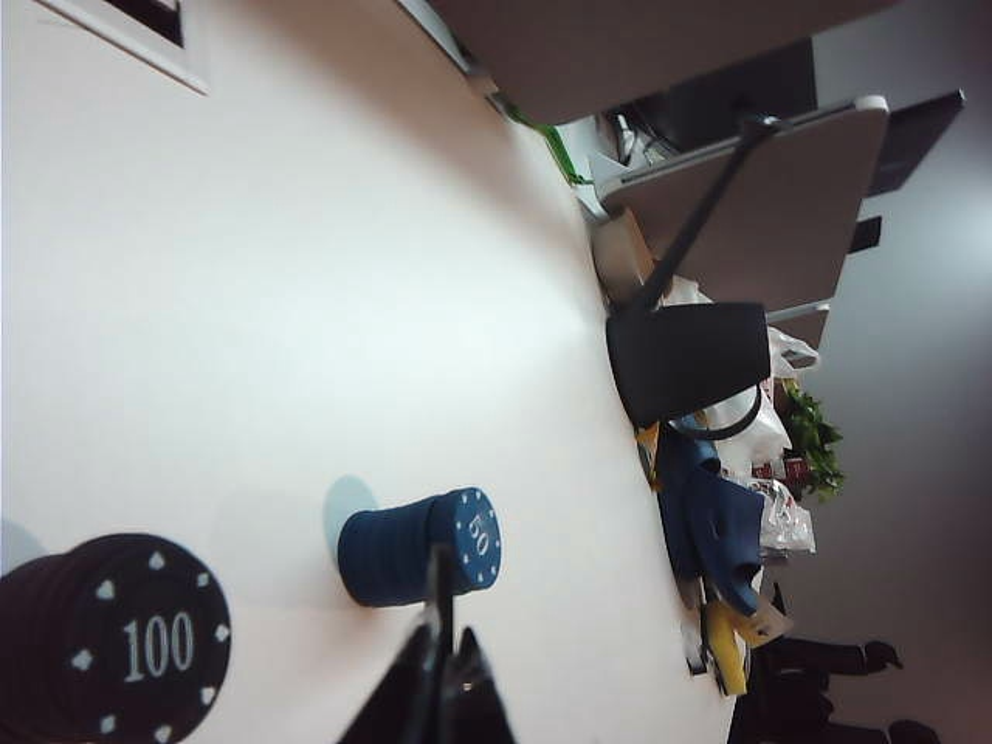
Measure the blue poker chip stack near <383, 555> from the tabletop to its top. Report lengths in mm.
It's 55 millimetres tall.
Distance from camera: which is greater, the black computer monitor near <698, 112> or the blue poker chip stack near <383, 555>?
Farther: the black computer monitor
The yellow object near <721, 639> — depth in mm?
Its depth is about 936 millimetres.
